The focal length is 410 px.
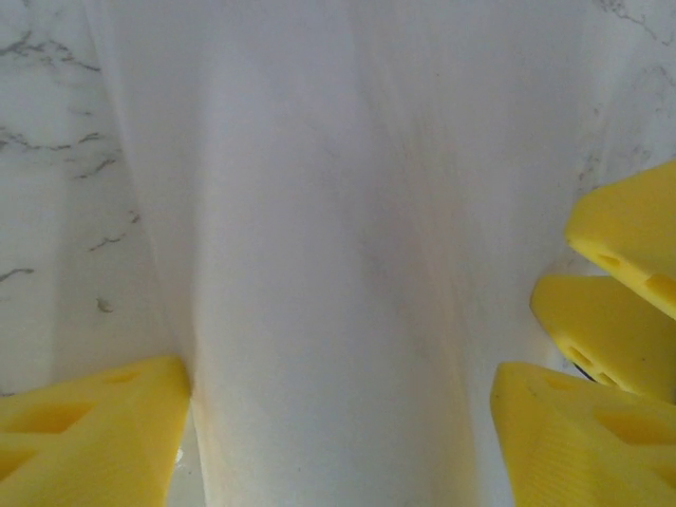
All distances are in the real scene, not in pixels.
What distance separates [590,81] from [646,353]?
0.373ft

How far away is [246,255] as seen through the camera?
100 mm

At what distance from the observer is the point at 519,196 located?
156mm

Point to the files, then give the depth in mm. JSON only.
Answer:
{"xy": [338, 190], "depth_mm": 112}

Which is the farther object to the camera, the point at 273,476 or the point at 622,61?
the point at 622,61

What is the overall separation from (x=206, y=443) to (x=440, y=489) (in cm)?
9.2

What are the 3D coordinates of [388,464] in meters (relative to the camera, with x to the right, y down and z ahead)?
(0.016, 0.068, 0.131)

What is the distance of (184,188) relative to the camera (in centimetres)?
9.1

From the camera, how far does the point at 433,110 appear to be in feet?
0.421

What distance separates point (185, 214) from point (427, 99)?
81 mm

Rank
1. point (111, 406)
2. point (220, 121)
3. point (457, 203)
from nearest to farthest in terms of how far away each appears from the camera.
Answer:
point (111, 406) → point (220, 121) → point (457, 203)

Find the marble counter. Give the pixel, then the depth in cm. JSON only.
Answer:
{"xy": [42, 211], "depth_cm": 7.7}

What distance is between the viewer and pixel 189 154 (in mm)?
90

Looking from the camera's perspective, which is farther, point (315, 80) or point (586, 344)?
point (586, 344)

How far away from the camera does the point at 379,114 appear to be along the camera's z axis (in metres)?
0.117

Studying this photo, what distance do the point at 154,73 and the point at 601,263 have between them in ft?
0.373

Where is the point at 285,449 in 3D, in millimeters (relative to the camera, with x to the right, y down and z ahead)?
(-14, 53, 110)

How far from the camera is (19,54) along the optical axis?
73mm

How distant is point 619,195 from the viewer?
0.330 ft
